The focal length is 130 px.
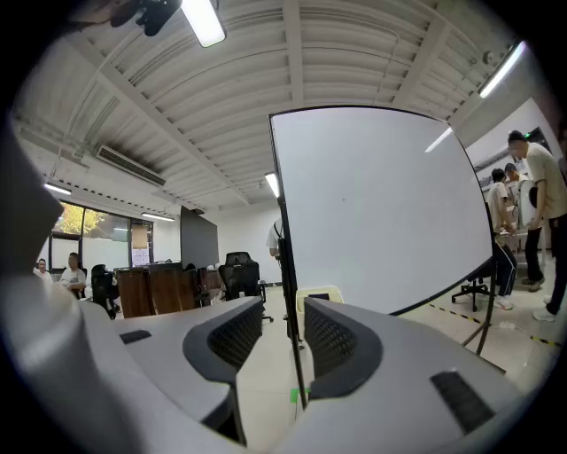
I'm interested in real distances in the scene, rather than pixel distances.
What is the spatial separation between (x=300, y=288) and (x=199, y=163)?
2.622 meters

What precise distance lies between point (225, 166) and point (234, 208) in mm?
1679

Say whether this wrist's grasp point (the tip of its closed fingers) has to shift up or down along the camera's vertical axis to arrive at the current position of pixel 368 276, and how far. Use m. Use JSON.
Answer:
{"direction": "down", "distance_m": 0.102}

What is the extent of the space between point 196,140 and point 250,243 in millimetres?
2815

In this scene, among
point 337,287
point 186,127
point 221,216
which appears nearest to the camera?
point 337,287

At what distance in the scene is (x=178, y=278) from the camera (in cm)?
137.4

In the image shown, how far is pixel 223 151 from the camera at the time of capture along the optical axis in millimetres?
2102

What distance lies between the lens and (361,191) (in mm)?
408

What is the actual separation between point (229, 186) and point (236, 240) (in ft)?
5.207

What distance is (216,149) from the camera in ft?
6.598

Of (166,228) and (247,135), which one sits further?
(166,228)

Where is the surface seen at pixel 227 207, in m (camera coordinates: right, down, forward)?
(-1.815, -0.630, 4.020)

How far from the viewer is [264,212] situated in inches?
154.18

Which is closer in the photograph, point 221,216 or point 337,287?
point 337,287

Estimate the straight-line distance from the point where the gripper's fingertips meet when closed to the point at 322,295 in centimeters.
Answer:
29.8

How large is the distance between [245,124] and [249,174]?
4.289ft

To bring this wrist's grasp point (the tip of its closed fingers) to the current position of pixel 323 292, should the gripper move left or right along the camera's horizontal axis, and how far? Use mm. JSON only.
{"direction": "right", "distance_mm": 122}

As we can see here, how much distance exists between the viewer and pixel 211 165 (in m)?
2.287

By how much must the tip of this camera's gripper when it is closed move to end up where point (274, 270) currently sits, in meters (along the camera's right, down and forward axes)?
(-0.282, 1.166, 3.493)

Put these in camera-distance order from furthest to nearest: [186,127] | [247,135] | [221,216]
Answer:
[221,216] → [247,135] → [186,127]

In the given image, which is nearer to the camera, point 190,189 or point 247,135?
point 247,135

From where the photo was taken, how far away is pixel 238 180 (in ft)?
10.037

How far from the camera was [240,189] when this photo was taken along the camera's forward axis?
3467 millimetres

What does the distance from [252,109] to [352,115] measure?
5.555ft

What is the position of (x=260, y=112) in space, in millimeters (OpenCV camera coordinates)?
(-349, -1630, 1543)

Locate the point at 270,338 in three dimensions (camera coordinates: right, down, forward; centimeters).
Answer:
(-19.9, 158.6, 158.0)

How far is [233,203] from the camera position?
405.7 centimetres
